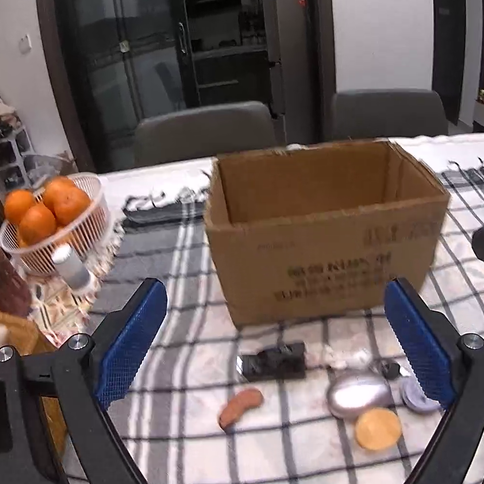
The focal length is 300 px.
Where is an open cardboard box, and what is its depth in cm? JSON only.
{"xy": [322, 229], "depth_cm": 24.4}
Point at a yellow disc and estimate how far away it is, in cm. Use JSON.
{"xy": [377, 429], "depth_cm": 17.7}
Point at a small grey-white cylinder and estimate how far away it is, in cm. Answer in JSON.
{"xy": [71, 268], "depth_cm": 34.9}
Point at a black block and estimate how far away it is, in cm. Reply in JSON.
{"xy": [274, 362], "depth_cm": 25.7}
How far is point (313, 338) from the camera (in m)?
0.302
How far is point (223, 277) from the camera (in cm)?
26.7
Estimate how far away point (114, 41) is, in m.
1.261
